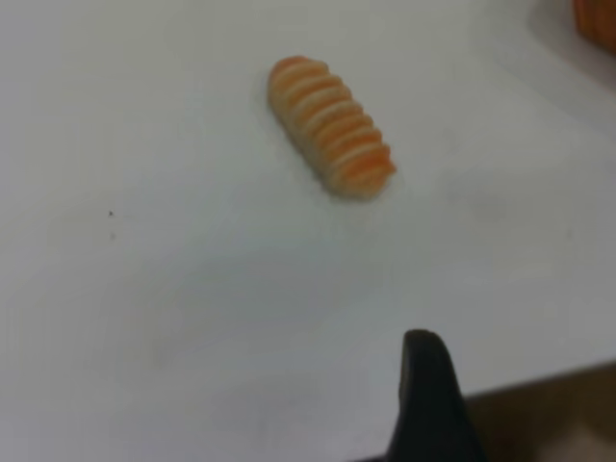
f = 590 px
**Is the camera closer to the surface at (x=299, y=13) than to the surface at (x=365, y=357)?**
no

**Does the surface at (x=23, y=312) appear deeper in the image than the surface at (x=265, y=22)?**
no

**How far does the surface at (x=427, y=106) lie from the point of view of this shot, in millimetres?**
It's 501 millimeters away.

